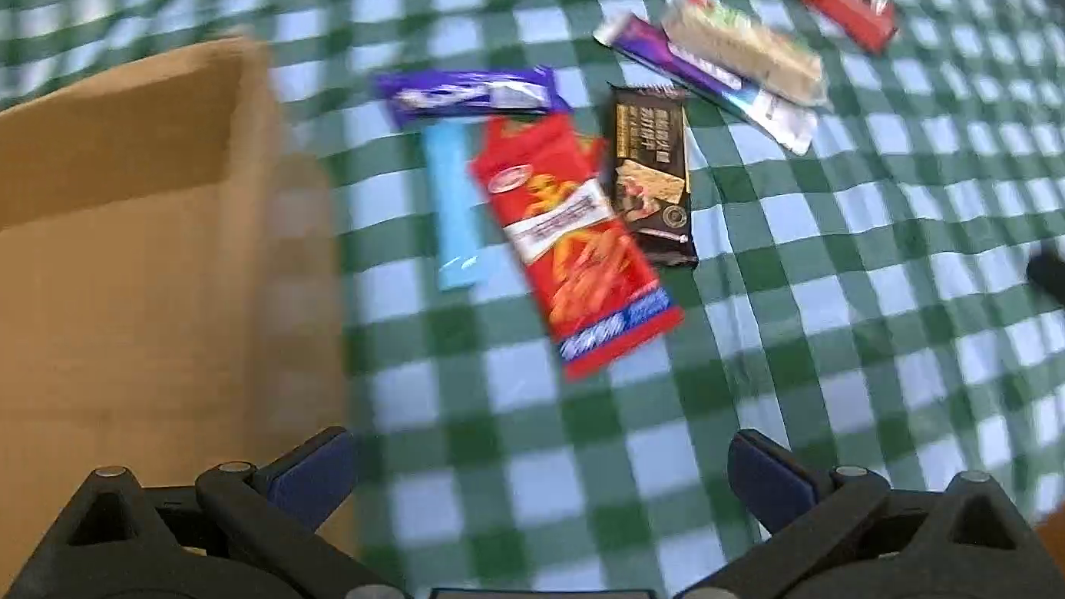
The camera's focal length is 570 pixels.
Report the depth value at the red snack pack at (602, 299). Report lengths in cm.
29.4

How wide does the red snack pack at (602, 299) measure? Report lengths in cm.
5.6

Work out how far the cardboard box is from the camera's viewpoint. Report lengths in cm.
26.3

